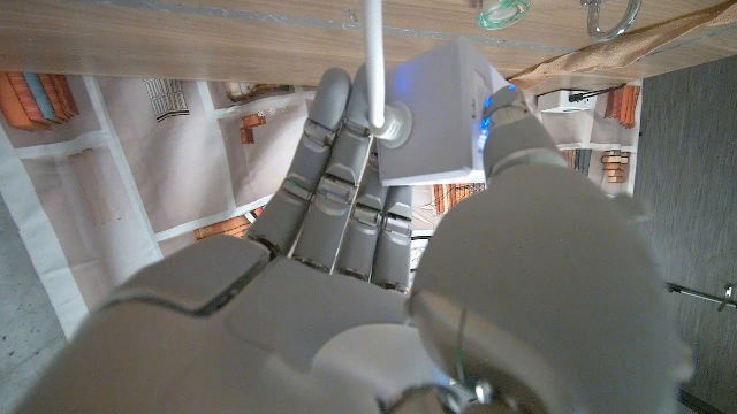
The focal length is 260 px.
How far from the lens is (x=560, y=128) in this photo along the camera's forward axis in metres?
0.84

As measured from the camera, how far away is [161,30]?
331mm

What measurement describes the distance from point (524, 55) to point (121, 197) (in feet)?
2.71

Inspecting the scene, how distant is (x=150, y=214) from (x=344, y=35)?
1.685 ft

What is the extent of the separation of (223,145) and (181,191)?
0.415 feet

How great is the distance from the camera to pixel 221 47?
385mm

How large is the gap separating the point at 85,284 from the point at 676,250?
254.0 centimetres

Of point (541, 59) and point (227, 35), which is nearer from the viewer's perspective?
point (227, 35)

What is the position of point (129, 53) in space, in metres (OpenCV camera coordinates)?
(-0.369, -0.228, 0.388)

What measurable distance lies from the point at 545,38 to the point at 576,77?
309 millimetres

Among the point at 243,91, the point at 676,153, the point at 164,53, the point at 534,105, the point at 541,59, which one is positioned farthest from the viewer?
the point at 676,153

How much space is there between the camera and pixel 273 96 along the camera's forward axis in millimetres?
563

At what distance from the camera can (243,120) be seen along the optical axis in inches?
21.95

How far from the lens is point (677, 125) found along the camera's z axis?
4.627 feet

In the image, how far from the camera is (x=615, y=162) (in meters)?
0.85

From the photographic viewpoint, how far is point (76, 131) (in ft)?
1.56

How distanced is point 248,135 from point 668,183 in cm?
217.6

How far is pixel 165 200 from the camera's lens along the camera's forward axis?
540 millimetres

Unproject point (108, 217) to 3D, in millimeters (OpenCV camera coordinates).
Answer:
(-529, 4, 512)

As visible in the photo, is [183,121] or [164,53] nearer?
[164,53]

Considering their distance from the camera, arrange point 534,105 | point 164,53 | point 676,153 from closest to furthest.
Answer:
point 164,53, point 534,105, point 676,153

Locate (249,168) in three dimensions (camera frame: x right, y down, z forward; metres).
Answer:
(-0.275, -0.097, 0.569)

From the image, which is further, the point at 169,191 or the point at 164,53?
the point at 169,191
